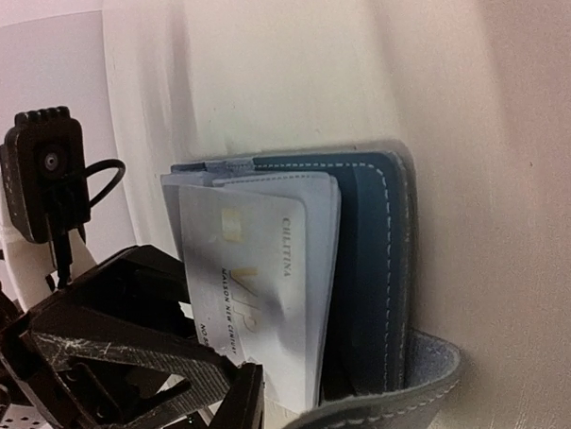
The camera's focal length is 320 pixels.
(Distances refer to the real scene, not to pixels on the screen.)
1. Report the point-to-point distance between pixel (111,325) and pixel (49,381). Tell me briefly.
The distance from pixel (111,325) to pixel (49,381) is 6 cm.
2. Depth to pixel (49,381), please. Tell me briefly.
The picture puts pixel (49,381) at a depth of 10 cm.
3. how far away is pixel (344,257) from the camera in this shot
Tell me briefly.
From the lens, pixel (344,257) is about 8 cm away.
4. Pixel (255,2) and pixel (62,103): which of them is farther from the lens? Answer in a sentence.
Comparing pixel (62,103) and pixel (255,2), the more distant object is pixel (62,103).
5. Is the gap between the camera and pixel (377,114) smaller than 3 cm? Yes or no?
no
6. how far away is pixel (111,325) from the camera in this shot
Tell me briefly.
The scene depth at pixel (111,325) is 10 cm.
